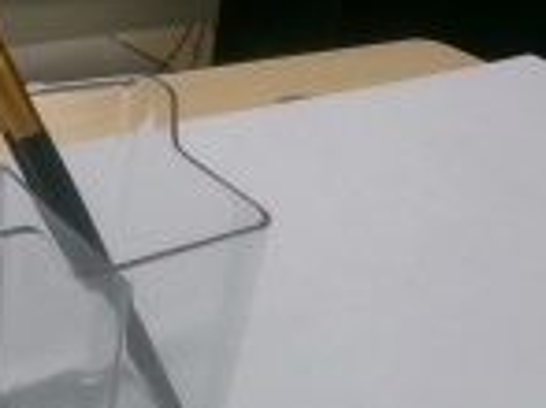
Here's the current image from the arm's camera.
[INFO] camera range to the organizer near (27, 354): 6.3 inches.
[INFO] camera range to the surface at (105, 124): 8.6 inches.
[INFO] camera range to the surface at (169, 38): 80.2 inches.
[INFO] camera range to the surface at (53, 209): 7.5 inches.
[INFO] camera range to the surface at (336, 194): 16.1 inches.
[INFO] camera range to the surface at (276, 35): 64.3 inches.
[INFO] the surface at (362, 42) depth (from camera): 67.5 inches.
